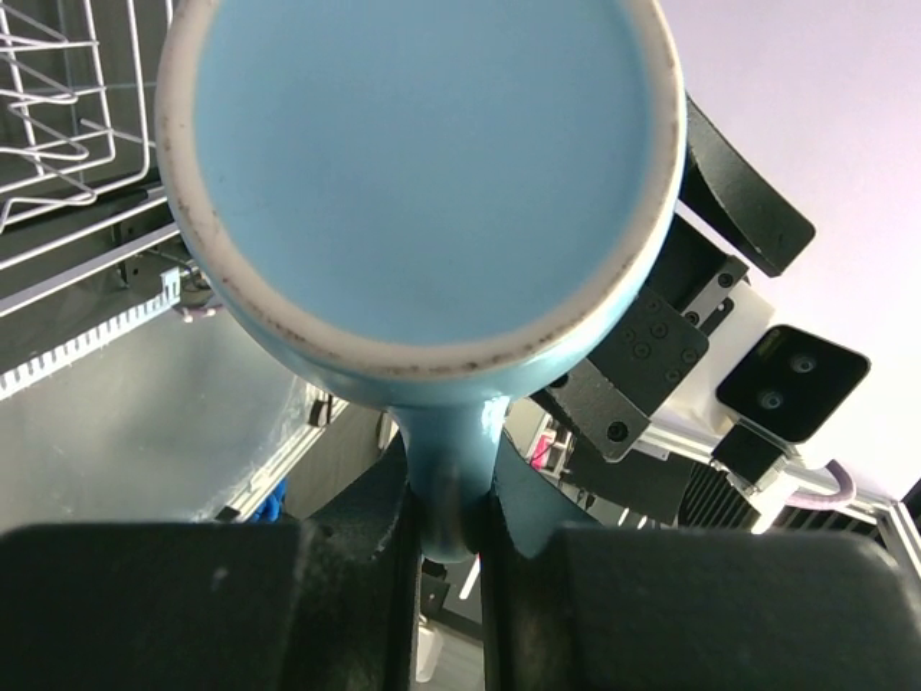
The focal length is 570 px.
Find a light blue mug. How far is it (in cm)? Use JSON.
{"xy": [423, 190], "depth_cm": 6.4}
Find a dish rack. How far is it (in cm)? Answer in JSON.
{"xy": [88, 229], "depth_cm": 43.9}
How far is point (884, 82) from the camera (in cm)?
58.8
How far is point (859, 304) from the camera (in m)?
0.69
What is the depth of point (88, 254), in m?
0.46
